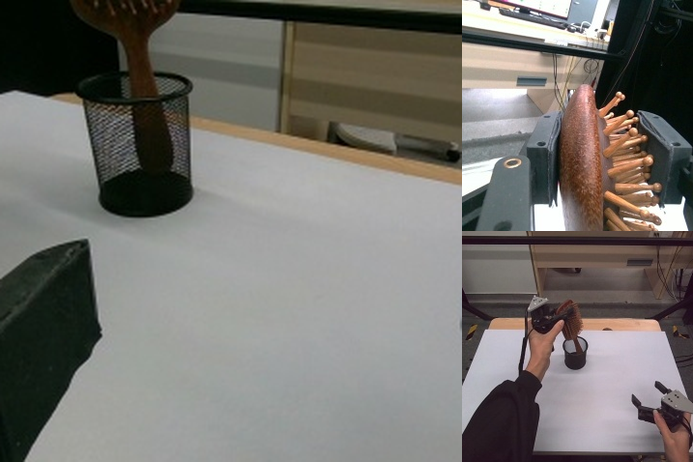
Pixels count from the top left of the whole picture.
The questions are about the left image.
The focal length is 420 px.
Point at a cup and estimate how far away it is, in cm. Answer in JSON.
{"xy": [134, 145], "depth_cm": 31.1}
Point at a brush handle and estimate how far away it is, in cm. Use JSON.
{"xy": [147, 107], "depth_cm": 29.8}
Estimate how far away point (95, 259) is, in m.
0.295
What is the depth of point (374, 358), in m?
0.223
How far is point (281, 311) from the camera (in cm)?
25.4
